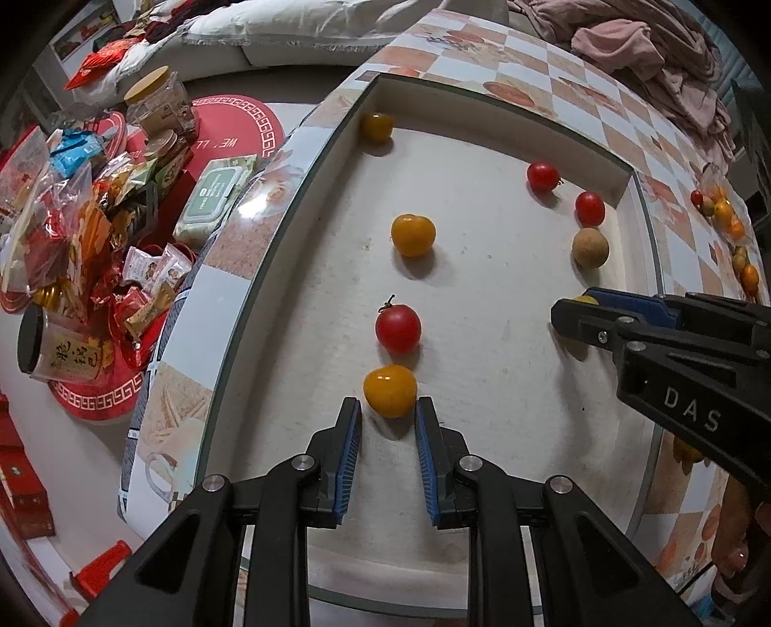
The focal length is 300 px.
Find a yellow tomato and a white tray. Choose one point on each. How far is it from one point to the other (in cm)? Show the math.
Yellow tomato: at (389, 386), depth ≈ 11.4 cm
White tray: at (539, 410), depth ≈ 13.2 cm
Offset in the image plane ≈ 7.7 cm
Depth offset = 13.2 - 11.4 = 1.8 cm
Total distance = √(offset in the image plane² + depth offset²) = √(7.7² + 1.8²) = 7.9 cm
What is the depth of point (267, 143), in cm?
41.7
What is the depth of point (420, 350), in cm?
13.7
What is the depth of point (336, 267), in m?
0.147
